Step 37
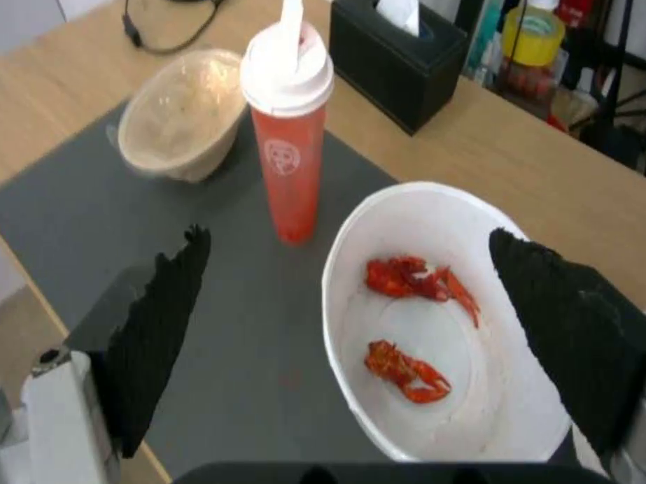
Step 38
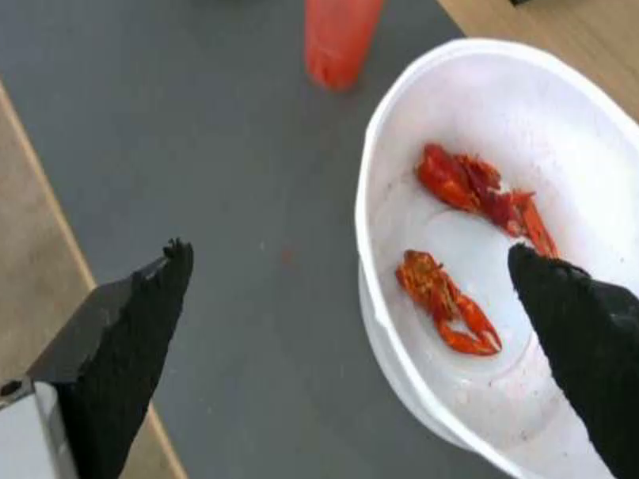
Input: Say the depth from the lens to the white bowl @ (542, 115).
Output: around 0.312 meters
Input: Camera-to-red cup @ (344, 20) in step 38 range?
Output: around 0.309 meters
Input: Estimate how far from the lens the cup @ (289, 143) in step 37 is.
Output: around 0.334 meters
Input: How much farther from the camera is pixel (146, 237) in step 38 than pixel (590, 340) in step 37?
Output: 0.209 meters
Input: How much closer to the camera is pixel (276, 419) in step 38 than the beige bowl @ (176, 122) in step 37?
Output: 0.238 meters
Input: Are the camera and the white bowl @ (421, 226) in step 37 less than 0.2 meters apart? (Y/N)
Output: N
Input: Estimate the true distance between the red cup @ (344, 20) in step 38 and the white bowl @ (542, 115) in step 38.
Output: around 0.171 meters
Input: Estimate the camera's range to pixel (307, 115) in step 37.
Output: around 0.316 meters
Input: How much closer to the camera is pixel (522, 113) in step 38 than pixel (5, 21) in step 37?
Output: 0.590 meters
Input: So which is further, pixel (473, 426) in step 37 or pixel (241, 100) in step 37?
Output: pixel (241, 100) in step 37
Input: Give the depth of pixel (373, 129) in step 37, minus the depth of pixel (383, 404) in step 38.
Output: 0.289 meters
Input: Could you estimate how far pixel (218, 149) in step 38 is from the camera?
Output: around 0.326 meters
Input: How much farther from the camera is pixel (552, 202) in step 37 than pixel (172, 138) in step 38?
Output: 0.193 meters
